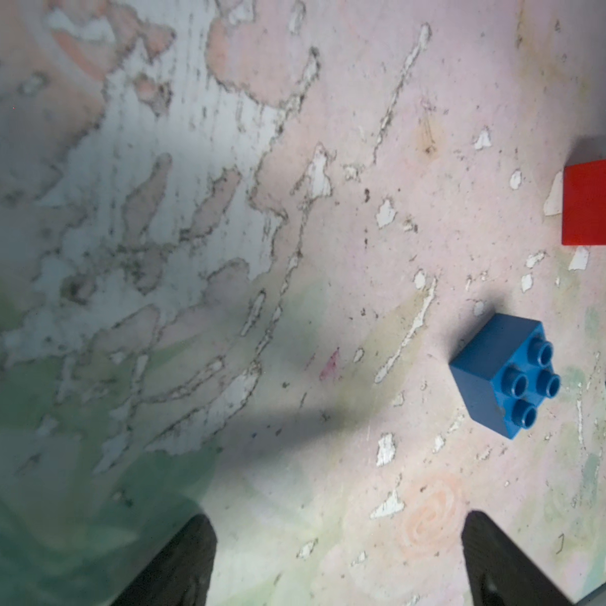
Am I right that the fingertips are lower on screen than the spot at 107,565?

No.

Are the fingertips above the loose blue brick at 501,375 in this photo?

No.

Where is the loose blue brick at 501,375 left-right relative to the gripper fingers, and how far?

58 mm right.

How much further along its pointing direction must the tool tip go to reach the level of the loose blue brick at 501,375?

Approx. 37 mm.

